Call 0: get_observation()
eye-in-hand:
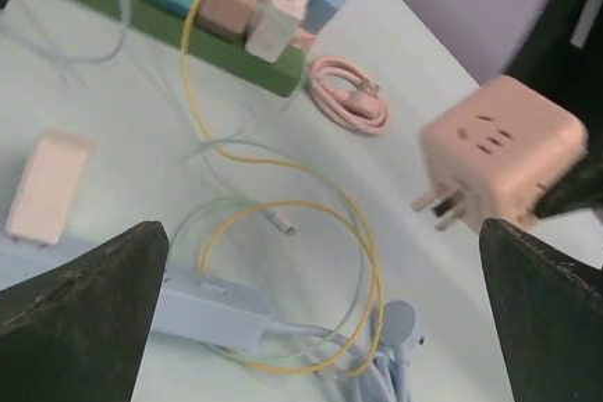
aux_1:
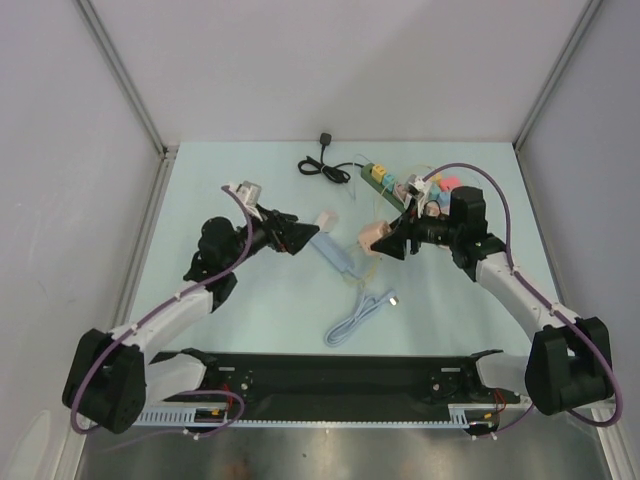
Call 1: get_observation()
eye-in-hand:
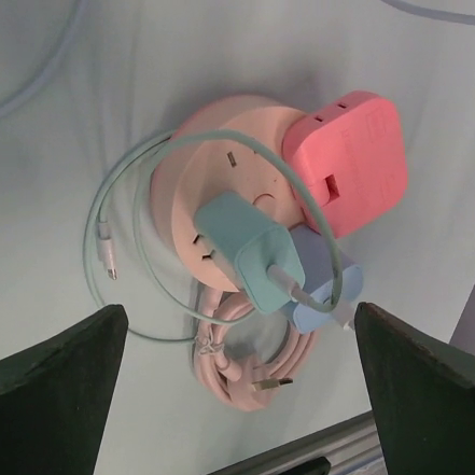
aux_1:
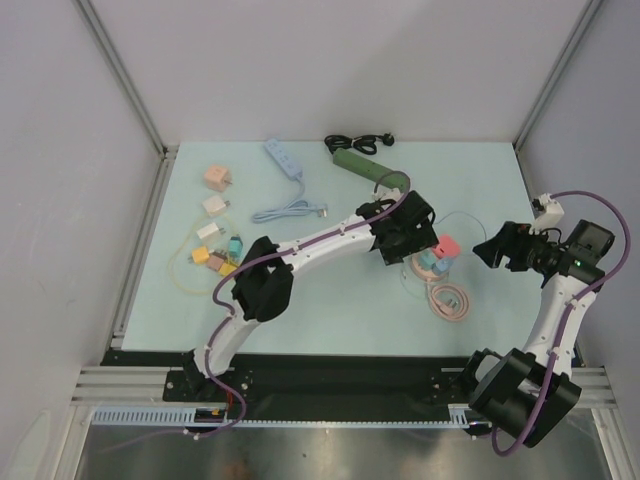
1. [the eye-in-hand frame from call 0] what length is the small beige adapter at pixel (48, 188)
6.3 centimetres.
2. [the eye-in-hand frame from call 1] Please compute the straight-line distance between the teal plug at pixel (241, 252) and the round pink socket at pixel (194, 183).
4.6 centimetres.
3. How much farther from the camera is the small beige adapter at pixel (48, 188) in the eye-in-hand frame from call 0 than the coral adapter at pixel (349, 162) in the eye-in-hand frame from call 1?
10.3 centimetres.
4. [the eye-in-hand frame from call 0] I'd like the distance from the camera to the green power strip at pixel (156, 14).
46.9 centimetres.
